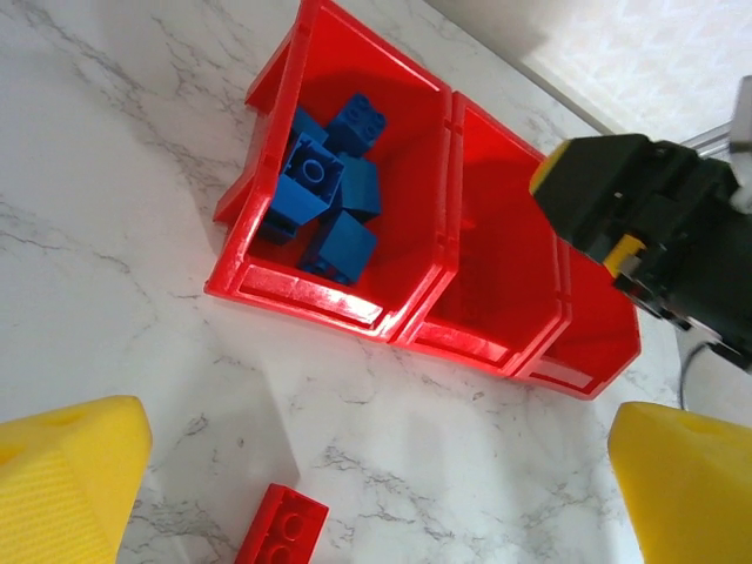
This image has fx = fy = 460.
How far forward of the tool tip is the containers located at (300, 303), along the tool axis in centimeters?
Approximately 15.4 cm

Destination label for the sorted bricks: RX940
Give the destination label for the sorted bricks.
RX940

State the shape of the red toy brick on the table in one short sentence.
It is a rectangular block with round hollows visible on one side.

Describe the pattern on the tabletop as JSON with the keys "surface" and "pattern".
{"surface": "tabletop", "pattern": "grey marble-like veins on white"}

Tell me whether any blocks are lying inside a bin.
Yes, some are.

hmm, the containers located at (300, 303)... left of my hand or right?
Left

